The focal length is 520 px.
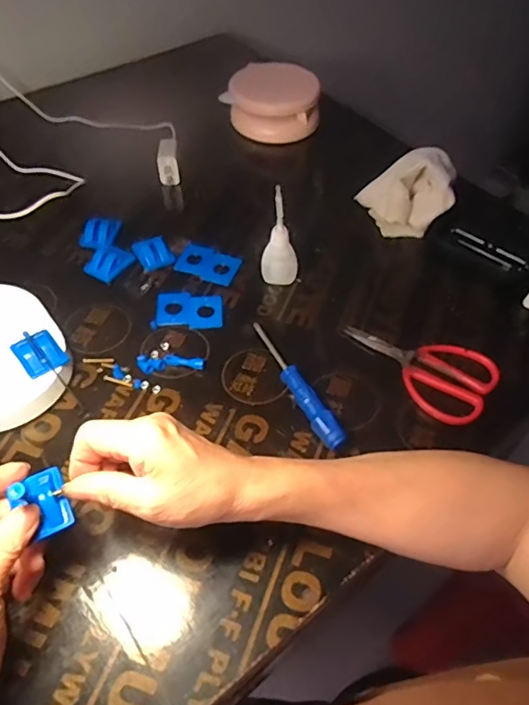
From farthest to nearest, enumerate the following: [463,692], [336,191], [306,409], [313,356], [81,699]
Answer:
[336,191] > [313,356] > [306,409] > [81,699] > [463,692]

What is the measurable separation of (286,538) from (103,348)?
250mm

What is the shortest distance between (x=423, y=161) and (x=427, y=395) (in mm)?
249

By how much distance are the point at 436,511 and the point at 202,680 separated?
18.8 centimetres

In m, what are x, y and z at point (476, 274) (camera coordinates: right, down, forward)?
(0.226, -0.083, 0.551)

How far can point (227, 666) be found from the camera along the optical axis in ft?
1.09

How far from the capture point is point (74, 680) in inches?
12.95

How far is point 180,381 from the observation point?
47.6 centimetres

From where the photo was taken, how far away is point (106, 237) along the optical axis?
590 millimetres

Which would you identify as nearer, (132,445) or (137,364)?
(132,445)

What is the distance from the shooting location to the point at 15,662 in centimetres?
33.6

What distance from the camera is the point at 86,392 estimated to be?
47.0 centimetres

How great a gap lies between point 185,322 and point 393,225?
25.6cm

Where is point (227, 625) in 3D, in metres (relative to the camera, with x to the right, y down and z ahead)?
(-0.025, 0.185, 0.347)

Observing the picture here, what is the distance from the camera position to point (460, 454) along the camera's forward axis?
1.219ft

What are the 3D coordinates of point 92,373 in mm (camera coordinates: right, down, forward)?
(-153, 20, 483)

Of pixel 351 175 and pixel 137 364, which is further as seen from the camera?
pixel 351 175

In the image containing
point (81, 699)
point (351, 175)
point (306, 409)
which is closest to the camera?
point (81, 699)

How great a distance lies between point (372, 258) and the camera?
1.893ft

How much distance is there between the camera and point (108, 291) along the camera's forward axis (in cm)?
55.4

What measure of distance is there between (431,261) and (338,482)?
317 mm

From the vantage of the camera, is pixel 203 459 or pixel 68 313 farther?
pixel 68 313

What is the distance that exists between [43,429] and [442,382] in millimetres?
347
